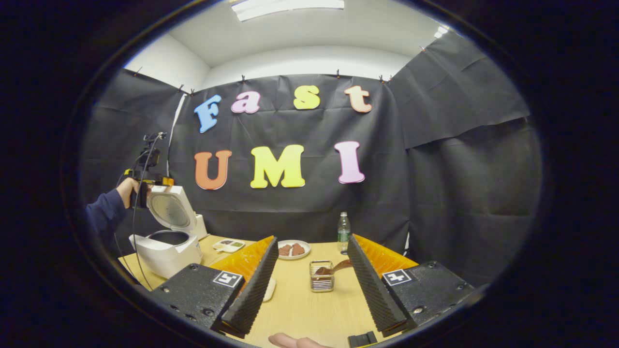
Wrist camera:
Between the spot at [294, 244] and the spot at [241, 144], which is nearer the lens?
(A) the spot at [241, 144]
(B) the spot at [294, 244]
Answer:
B
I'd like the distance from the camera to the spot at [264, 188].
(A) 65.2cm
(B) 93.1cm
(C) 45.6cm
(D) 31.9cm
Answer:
B
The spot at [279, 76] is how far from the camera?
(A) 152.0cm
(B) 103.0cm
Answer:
B
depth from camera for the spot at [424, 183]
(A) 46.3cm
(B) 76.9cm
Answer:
B
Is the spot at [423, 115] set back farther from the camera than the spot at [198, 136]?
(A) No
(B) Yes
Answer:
A
